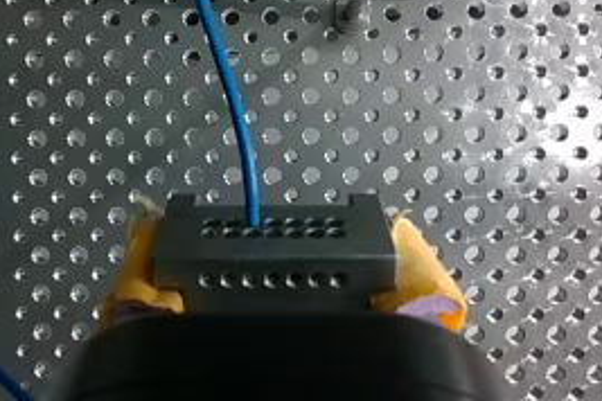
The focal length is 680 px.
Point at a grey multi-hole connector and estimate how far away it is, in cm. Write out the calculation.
Position in the image: (307, 262)
Edge pixels: (154, 255), (393, 252)
Size in pixels = sqrt((393 - 154)^2 + (255 - 252)^2) = 239 px
True size: about 4.0 cm
Depth = focal length * true size / size in pixels = 680 * 4.0 / 239 = 11.4 cm
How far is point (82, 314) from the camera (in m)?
0.35
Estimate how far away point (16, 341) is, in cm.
35.3
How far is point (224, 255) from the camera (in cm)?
11.4
